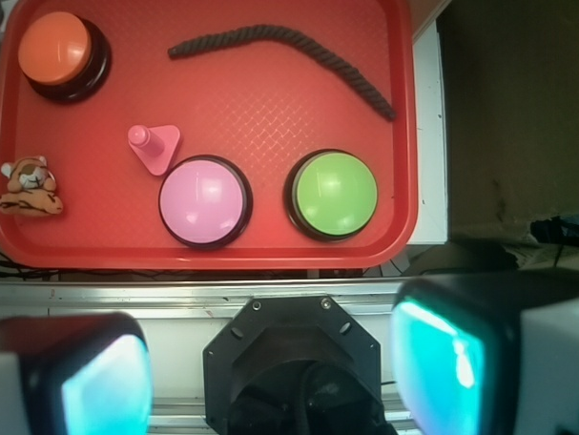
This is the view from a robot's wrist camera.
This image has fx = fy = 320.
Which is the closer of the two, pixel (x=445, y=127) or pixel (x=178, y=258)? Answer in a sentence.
For pixel (x=445, y=127) versus pixel (x=178, y=258), closer to the camera is pixel (x=178, y=258).
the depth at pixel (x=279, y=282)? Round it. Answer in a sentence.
Relative to the camera, pixel (x=279, y=282) sits at a depth of 0.28 m.
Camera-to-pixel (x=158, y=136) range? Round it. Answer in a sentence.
The scene depth at pixel (x=158, y=136) is 0.26 m.
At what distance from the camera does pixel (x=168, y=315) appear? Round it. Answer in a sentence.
Pixel (x=168, y=315) lies at roughly 0.27 m from the camera.
